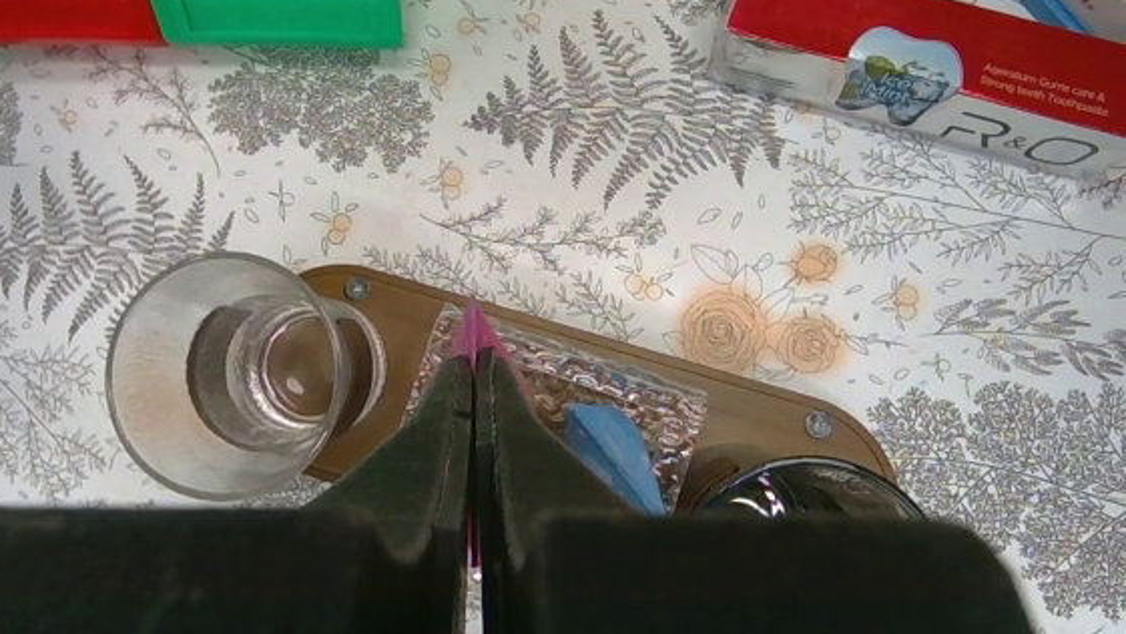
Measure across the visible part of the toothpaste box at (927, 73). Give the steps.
Real size ≈ 5.9 cm
Edges: (913, 132), (947, 0)
Apparent size = sqrt((947 - 913)^2 + (132 - 0)^2) = 136 px
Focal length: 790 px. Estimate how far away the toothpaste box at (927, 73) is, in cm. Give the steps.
Depth = focal length * real size / apparent size = 790 * 5.9 / 136 = 34.3 cm
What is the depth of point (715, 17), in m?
0.395
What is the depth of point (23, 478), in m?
0.407
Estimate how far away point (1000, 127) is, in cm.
34.6
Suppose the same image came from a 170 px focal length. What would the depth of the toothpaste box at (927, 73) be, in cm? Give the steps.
Depth = focal length * real size / apparent size = 170 * 5.9 / 136 = 7.4 cm
